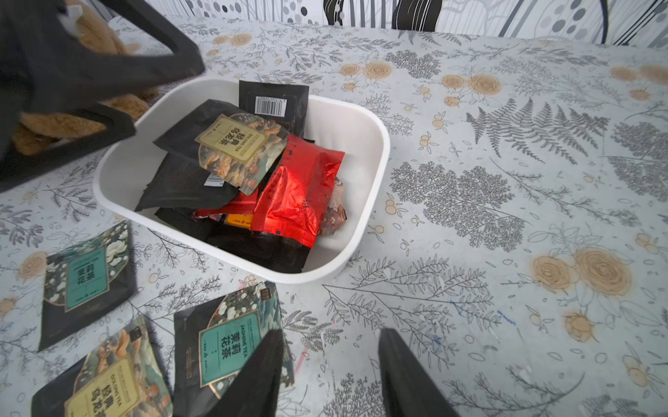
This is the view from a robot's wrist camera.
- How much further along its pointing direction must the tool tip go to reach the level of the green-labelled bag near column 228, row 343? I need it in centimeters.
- About 5.9 centimeters.
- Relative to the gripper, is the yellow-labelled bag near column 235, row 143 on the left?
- yes
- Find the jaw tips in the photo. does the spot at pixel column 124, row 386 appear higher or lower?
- The spot at pixel column 124, row 386 is lower in the photo.
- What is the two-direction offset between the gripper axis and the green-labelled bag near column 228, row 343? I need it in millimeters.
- Go 83 millimeters to the left and 85 millimeters down.
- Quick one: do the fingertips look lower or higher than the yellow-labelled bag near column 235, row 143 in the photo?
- In the photo, the fingertips appear lower than the yellow-labelled bag near column 235, row 143.
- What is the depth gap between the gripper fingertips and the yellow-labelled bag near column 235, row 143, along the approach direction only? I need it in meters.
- Close to 0.139 meters.
